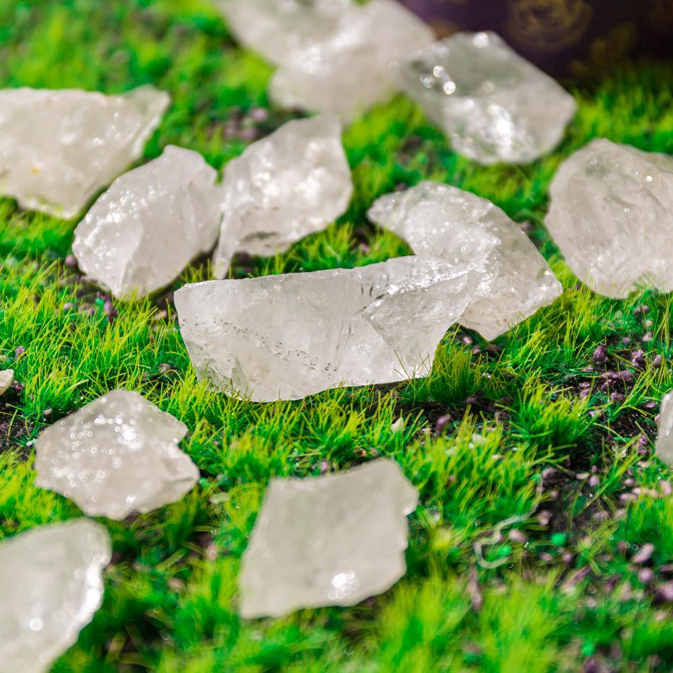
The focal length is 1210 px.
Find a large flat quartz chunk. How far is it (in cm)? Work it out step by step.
Pixel: (320, 327)
Opposite edges: (185, 343), (466, 305)
Apparent span = √((466 - 185)² + (343 - 305)²) = 284 px
Actual span ≈ 4.4 cm
Depth = focal length × actual span / apparent span = 1210 × 4.4 / 284 = 18.7 cm
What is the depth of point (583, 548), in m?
0.17
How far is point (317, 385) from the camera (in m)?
0.19
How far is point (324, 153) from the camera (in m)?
0.22
